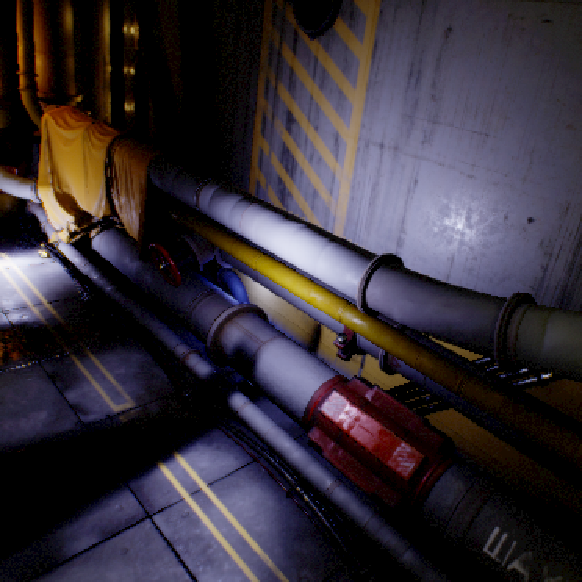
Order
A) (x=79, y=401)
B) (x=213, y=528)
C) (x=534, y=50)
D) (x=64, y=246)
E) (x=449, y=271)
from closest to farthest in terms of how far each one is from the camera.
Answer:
(x=534, y=50)
(x=213, y=528)
(x=449, y=271)
(x=79, y=401)
(x=64, y=246)

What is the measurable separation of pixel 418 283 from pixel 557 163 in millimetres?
1671

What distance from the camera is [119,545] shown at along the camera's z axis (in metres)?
4.66

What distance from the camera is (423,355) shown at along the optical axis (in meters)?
4.50

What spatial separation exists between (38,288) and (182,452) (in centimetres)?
451

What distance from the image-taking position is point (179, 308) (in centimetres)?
754

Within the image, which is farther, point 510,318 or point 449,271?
point 449,271

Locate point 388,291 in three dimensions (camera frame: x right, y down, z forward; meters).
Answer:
(0.91, 0.00, 4.46)

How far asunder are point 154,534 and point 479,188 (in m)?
4.45

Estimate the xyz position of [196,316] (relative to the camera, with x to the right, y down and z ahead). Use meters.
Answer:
(-1.25, 0.34, 7.23)

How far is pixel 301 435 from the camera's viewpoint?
6051 mm

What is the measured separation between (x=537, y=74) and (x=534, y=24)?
1.41ft

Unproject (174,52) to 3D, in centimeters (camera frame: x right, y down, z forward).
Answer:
(-192, -407, 872)

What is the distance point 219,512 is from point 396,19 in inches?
211

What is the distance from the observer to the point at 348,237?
6397 mm

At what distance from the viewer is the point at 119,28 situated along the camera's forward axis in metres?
9.78

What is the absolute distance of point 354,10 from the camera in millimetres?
5596

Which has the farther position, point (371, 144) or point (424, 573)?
point (371, 144)

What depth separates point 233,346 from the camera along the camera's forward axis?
6618mm

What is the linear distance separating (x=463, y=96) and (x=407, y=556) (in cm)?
433

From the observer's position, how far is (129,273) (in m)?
8.63

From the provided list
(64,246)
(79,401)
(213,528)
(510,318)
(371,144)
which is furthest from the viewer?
(64,246)

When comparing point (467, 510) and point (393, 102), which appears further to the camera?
point (393, 102)
